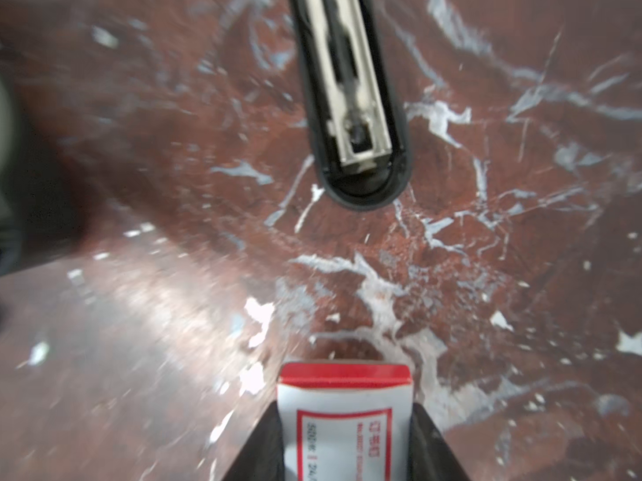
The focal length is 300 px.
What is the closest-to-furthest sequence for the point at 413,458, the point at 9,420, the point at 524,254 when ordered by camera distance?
the point at 413,458
the point at 524,254
the point at 9,420

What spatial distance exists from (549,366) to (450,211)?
66mm

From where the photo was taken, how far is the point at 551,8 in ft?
0.324

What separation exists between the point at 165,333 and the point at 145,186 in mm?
52

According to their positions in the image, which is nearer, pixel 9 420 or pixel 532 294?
pixel 532 294

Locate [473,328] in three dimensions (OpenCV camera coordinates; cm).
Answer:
(5.7, 3.1, 10.6)

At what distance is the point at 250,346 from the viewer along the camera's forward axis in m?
0.114

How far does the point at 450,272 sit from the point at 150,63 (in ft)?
0.424

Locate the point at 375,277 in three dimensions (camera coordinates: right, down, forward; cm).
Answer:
(2.0, 1.3, 10.9)

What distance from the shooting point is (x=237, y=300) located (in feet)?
0.374

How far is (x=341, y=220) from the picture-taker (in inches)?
4.29

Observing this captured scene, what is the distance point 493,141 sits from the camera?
0.103 m

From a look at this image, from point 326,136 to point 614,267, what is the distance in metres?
0.113

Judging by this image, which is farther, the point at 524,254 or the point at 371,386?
the point at 524,254

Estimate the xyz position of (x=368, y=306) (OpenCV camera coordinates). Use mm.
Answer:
(18, 23, 110)

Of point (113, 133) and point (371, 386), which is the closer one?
point (371, 386)

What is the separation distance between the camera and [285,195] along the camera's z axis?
4.34 inches

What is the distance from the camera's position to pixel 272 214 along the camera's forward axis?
4.38 inches

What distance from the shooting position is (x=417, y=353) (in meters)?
0.109

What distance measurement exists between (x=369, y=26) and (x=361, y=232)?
0.192ft

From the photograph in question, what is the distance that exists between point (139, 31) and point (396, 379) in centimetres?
14.0

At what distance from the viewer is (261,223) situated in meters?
0.112

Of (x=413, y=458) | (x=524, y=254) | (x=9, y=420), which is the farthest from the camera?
(x=9, y=420)
